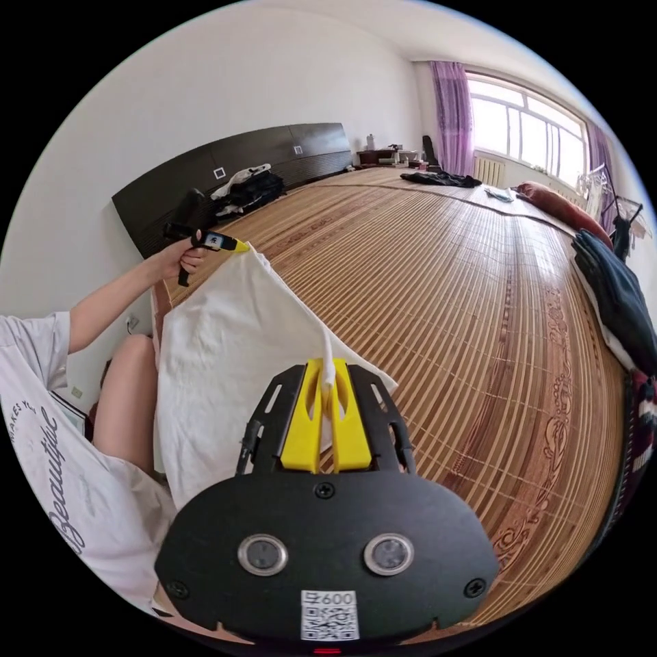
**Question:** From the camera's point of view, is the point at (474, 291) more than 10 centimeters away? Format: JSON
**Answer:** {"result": true}

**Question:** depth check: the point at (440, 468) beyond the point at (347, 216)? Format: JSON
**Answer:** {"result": false}

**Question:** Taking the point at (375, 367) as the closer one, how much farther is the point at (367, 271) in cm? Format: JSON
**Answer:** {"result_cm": 15.9}

